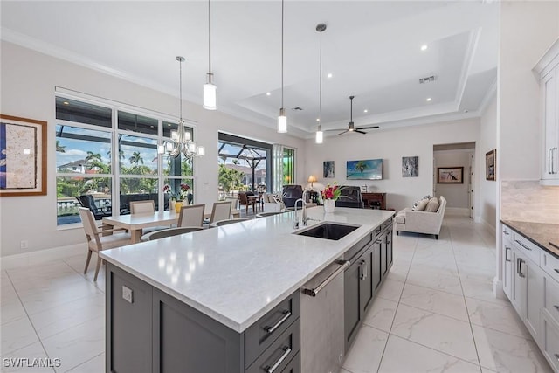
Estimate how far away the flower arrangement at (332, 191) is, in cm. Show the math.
Edges: (335, 182), (335, 201)
True size ≈ 24.7 cm
Size in the image = 201 - 182 = 19 px
Focal length ≈ 230 px
Distance from the camera = focal length · true size / size in the image = 230 · 24.7 / 19 = 299.0 cm
